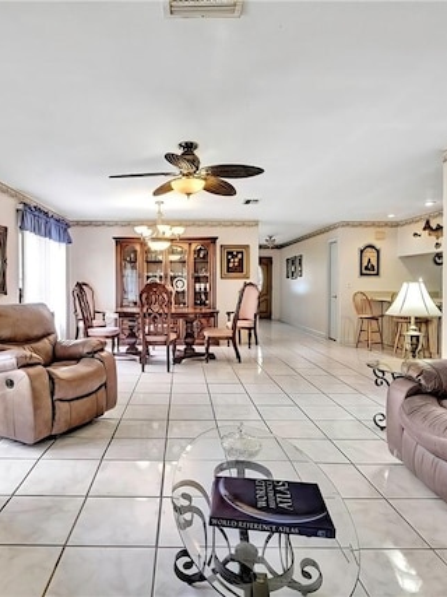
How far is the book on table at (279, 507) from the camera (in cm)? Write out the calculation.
Edges: (210, 499), (329, 511)
Actual size ≈ 37.2 cm
Size in pixels = √((329 - 210)² + (511 - 499)²) = 120 px
Focal length ≈ 390 px
Distance = focal length · actual size / size in pixels = 390 · 37.2 / 120 = 120.9 cm
